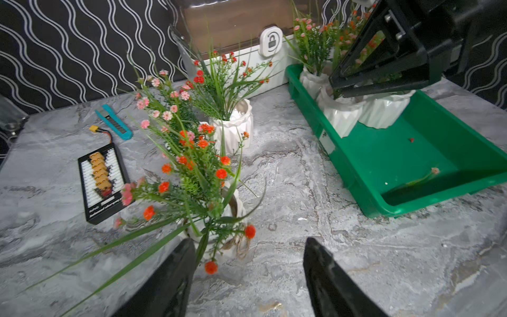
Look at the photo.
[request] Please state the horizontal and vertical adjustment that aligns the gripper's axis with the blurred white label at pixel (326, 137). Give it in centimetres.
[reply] It's 15 cm to the right and 5 cm down in the gripper's frame.
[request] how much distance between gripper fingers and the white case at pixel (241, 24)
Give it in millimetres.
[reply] It measures 347 mm.
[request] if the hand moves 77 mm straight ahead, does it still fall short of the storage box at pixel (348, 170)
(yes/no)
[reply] yes
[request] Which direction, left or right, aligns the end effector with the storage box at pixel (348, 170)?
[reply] Right!
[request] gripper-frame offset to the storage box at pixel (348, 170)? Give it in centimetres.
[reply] The hand-frame displacement from the fingertips to the storage box at pixel (348, 170) is 17 cm to the right, 8 cm down and 19 cm forward.
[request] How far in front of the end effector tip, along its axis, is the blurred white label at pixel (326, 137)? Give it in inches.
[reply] The blurred white label at pixel (326, 137): 10 in.
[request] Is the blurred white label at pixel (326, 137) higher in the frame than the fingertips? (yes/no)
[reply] Yes.
